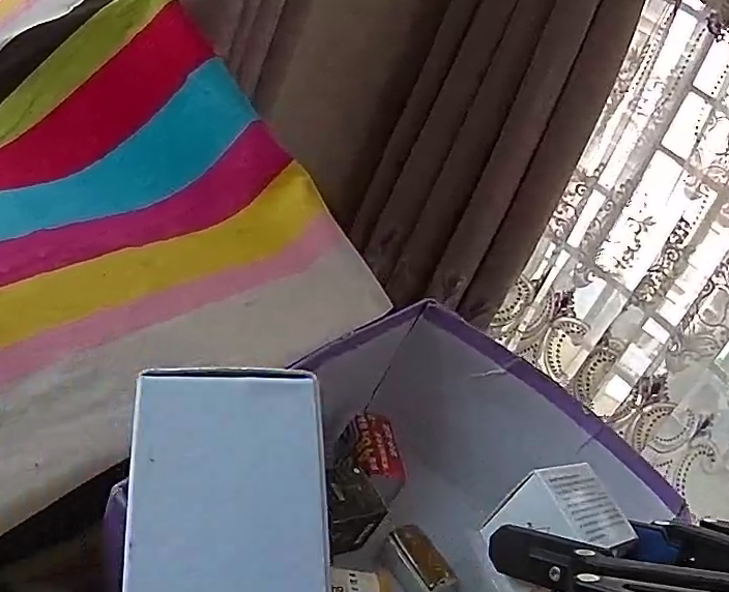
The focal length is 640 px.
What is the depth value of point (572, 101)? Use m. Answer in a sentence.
The z-distance from the camera to point (572, 101) is 0.929 m.
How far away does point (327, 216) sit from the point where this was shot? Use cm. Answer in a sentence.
The estimated depth of point (327, 216) from the camera is 45.8 cm.
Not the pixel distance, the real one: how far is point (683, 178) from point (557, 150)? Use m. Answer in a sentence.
Measured in 3D, the distance from point (683, 178) to point (557, 150) is 0.244 m.
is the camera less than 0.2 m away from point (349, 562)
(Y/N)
N
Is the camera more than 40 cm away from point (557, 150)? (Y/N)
Y
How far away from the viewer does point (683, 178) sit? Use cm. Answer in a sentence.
From where the picture was taken, point (683, 178) is about 99.1 cm away.
